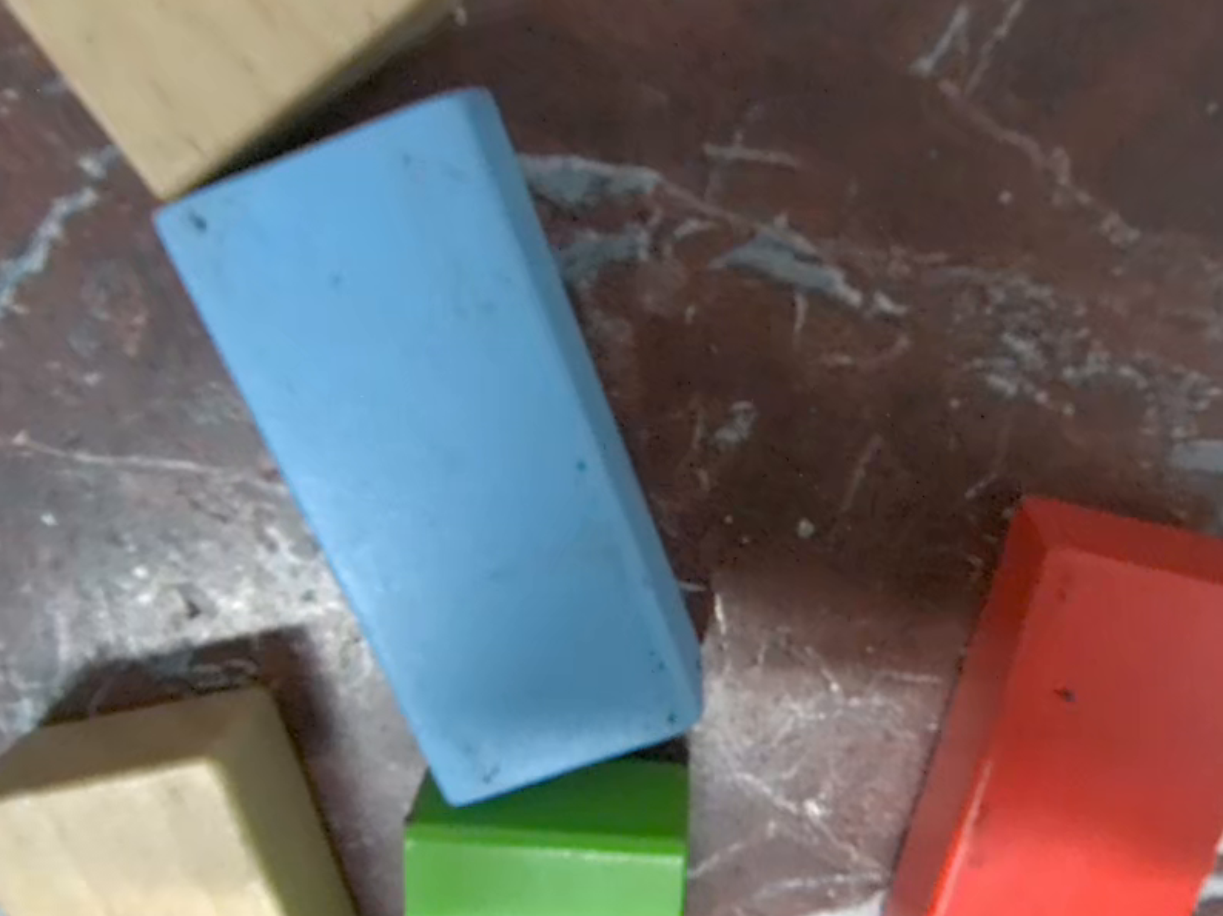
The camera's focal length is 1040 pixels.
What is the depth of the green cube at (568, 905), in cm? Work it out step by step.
Actual size: about 3.0 cm
Edge pixels: (404, 905), (684, 905)
Size in the image = 684 - 404 = 280 px
Depth = focal length * actual size / size in the image = 1040 * 3.0 / 280 = 11.1 cm
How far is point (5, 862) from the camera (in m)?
0.11
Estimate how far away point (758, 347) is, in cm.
10.8
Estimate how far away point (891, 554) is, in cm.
11.8
